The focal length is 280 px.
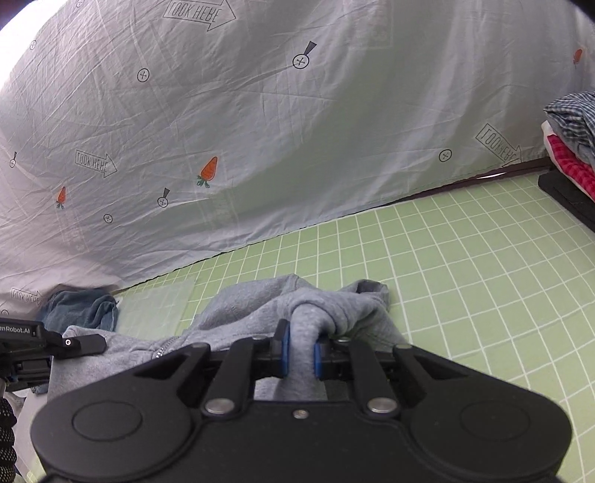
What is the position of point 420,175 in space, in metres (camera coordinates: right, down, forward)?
(0.214, -0.150, 0.460)

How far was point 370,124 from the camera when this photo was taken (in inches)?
16.72

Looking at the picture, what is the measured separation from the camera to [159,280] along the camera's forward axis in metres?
0.63

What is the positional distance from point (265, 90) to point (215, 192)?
0.23 meters

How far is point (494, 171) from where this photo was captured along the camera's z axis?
0.45 metres

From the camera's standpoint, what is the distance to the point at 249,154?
0.48 metres

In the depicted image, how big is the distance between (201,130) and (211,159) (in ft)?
0.20

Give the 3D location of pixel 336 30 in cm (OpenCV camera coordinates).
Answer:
(5.1, -35.1, 31.8)

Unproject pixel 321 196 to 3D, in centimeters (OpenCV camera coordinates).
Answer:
(3.6, -11.9, 53.7)

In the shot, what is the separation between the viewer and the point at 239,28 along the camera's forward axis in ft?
1.07

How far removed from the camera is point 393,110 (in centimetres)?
40.3

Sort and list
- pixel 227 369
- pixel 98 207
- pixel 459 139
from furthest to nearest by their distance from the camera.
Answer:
1. pixel 98 207
2. pixel 459 139
3. pixel 227 369

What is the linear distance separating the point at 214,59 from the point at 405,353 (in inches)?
19.51

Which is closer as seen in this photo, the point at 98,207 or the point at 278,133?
the point at 278,133

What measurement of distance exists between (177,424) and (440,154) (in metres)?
0.51

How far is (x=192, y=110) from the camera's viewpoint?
428mm

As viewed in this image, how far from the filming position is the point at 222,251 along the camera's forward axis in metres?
0.60

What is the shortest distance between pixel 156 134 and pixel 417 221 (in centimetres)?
52.6

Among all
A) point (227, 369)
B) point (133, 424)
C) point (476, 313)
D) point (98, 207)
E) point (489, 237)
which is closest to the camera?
point (133, 424)

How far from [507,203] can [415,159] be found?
19.1 cm

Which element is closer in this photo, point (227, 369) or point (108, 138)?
point (227, 369)

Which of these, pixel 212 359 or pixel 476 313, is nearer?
pixel 212 359

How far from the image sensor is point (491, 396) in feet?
0.17
